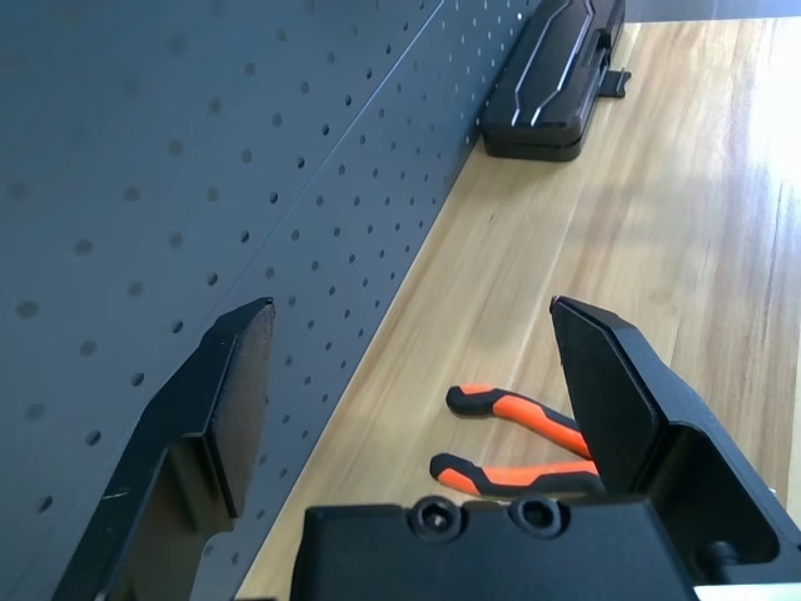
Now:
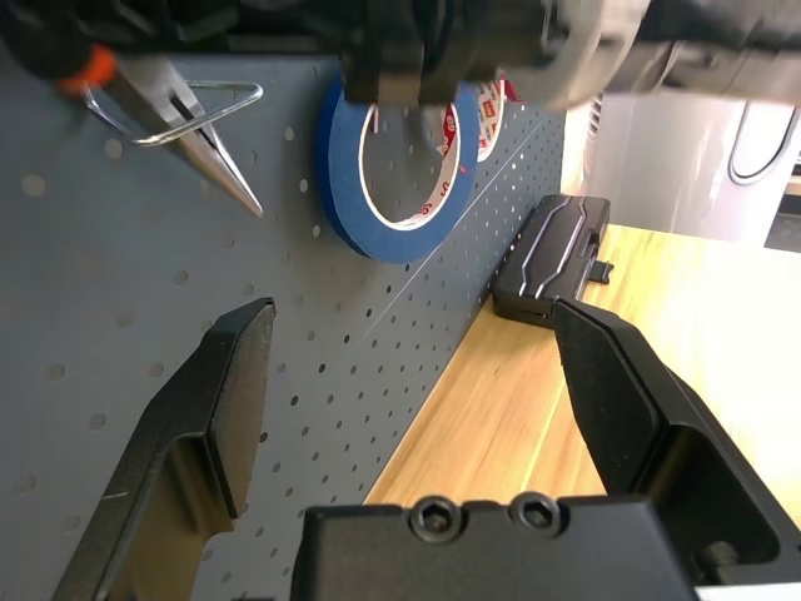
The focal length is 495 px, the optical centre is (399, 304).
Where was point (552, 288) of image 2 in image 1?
[551, 110]
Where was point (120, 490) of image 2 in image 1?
on the gripper
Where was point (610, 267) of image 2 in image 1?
[626, 76]
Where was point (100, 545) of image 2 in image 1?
on the gripper
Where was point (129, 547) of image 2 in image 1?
on the gripper
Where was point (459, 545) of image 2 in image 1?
on the gripper
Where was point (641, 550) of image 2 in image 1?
on the gripper
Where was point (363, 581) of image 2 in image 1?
on the gripper
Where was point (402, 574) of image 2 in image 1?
on the gripper
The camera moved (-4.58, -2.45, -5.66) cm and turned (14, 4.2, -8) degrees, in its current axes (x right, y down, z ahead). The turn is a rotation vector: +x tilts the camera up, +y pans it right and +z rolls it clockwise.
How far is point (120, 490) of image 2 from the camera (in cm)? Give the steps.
Same point in image 1: it moves with the camera, so can't triangulate
Depth by eye ~ 6.7 cm
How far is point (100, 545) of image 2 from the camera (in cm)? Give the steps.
Same point in image 1: it moves with the camera, so can't triangulate
Depth by eye ~ 6.1 cm
